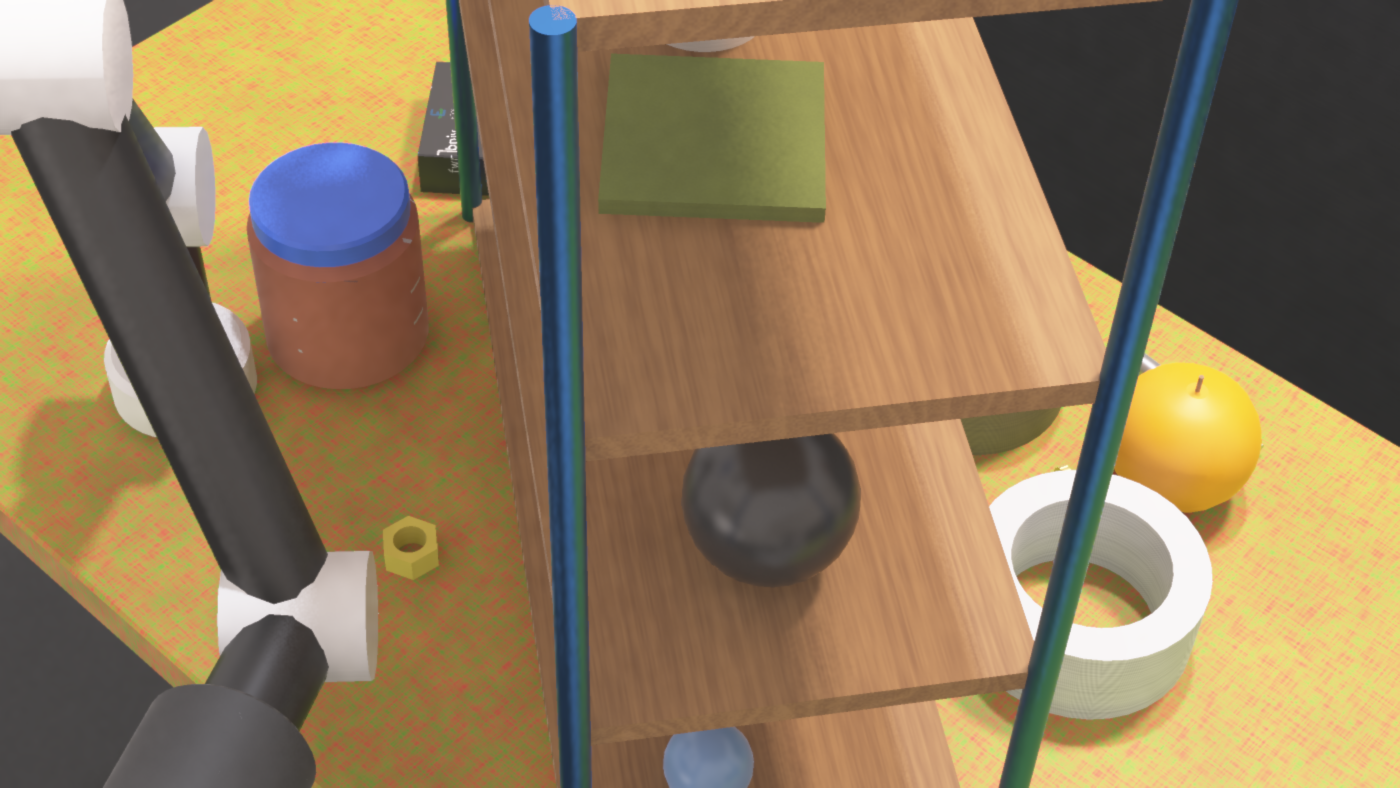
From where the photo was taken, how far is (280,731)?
843 mm

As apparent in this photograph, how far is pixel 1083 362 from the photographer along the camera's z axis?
0.69 meters

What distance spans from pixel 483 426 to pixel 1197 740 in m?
0.39

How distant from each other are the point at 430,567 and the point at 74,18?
0.35 m

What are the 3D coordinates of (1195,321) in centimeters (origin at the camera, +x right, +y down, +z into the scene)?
(39.0, -5.7, 169.9)

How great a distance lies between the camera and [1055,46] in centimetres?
163.7

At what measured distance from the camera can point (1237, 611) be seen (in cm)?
105.1

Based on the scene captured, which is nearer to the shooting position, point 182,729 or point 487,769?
point 182,729

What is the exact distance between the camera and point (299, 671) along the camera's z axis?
2.893 ft

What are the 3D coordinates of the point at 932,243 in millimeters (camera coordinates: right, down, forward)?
(79, -51, 730)

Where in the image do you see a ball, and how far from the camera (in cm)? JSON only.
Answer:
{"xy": [709, 759], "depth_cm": 93.0}

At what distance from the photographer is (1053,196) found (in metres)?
1.73

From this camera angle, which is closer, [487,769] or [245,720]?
[245,720]

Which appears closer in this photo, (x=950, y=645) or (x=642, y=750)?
(x=950, y=645)

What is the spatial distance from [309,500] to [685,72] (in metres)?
0.40

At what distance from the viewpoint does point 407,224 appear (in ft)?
3.57

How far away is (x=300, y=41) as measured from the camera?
1320 mm

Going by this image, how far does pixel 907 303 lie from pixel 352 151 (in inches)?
18.46

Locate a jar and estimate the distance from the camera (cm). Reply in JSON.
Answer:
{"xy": [338, 265], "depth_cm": 106.2}
